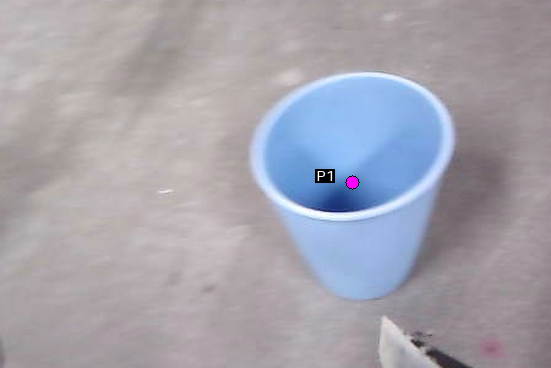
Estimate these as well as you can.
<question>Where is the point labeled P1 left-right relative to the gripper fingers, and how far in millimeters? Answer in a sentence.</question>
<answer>For the fingers to line up with the point labeled P1, the hand should shift 90mm to the right.</answer>
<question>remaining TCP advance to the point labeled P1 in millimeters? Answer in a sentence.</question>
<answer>Counting only the direction the gripper points, the point labeled P1 is ahead of the jaw tips by 191mm.</answer>
